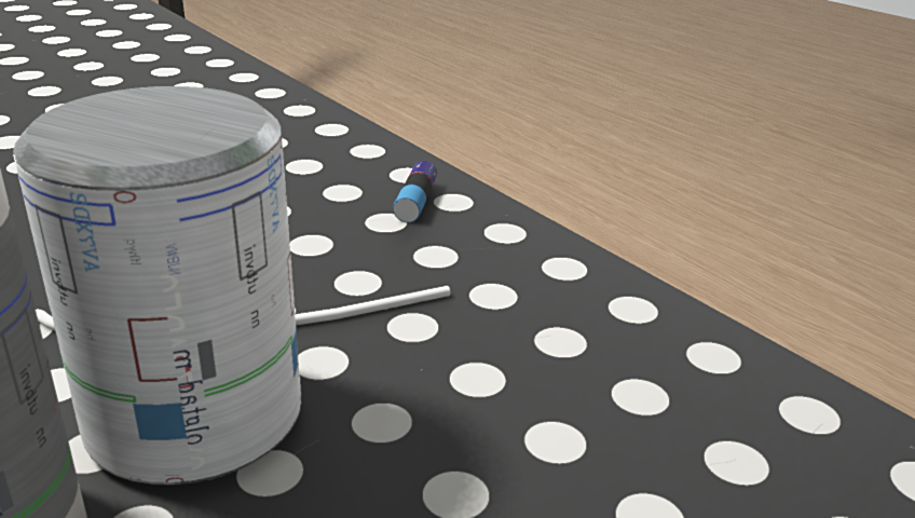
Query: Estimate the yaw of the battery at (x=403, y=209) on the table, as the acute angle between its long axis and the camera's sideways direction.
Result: 81 deg
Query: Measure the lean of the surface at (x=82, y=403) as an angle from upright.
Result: 1 deg
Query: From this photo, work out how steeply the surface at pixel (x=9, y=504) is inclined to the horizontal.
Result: 90 deg
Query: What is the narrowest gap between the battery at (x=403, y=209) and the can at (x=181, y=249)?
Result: 13.1 centimeters
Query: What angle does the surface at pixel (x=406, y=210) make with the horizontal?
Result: 90 deg
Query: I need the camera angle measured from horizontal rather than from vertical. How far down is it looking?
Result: 29 deg
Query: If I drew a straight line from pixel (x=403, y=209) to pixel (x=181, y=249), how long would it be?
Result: 21.2 centimeters
